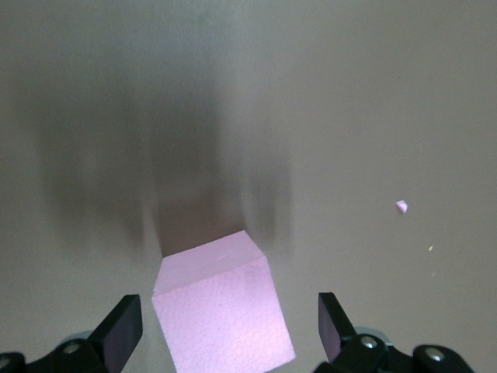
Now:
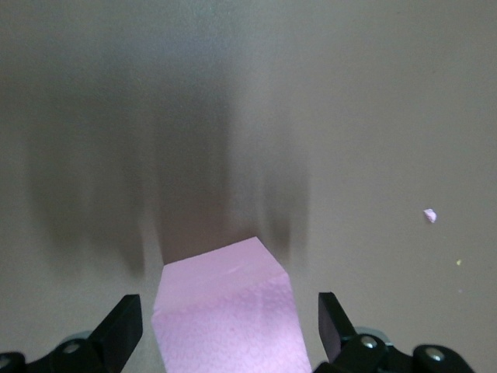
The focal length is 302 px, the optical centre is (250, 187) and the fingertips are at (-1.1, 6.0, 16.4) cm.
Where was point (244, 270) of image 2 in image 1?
[230, 257]
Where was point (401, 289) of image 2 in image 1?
[377, 275]
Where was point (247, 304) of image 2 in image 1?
[232, 283]
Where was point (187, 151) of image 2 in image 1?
[180, 152]
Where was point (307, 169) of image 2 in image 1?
[289, 167]
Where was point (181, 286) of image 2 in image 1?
[177, 272]
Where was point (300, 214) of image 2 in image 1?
[284, 209]
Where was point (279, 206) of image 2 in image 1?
[264, 203]
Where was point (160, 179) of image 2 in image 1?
[157, 178]
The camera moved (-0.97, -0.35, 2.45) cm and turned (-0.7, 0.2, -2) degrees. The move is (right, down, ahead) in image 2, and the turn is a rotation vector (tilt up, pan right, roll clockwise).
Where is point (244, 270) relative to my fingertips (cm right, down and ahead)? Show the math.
Match in image 1: (230, 257)
Lens distortion: small
Without the rotation = (230, 257) rotated by (0.7, -0.2, 2) degrees = (227, 252)
Shift in y = 252 - 270 = -18 px
Pixels from centre = 252 - 187 = 65 px
Depth = (focal length × move down - pixels from centre × move ahead) / shift = (302 × (-0.35) - 65 × 2.45) / (-18) = (-105.7 - 159.25) / (-18) = -264.95 / (-18) = 14.7 cm
Right of the camera = (x - centre x) × depth / focal length = (244 - 250) × 14.7 / 302 = -0.3 cm
Down from the camera = (y - centre y) × depth / focal length = (270 - 187) × 14.7 / 302 = 4.0 cm
From the fingertips = (right, down, depth) - fingertips = (-0.3, 4.0, 14.7) - (-1.1, 6.0, 16.4) = (0.8, -2.0, -1.7) cm
If I closed now, would that point be between the fingertips? no
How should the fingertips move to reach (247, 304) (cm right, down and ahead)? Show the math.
Match in image 1: (232, 283)
Lens distortion: small
Without the rotation = (232, 283) rotated by (0.7, -0.2, 2) degrees = (228, 278)
Shift in y = 278 - 304 = -26 px
Pixels from centre = 278 - 187 = 91 px
Depth = (focal length × move down - pixels from centre × move ahead) / shift = (302 × (-0.35) - 91 × 2.45) / (-26) = (-105.7 - 222.95) / (-26) = -328.65 / (-26) = 12.6 cm
Right of the camera = (x - centre x) × depth / focal length = (247 - 250) × 12.6 / 302 = -0.1 cm
Down from the camera = (y - centre y) × depth / focal length = (304 - 187) × 12.6 / 302 = 4.9 cm
From the fingertips = (right, down, depth) - fingertips = (-0.1, 4.9, 12.6) - (-1.1, 6.0, 16.4) = (1.0, -1.1, -3.8) cm
If I closed now, would that point be between the fingertips? maybe
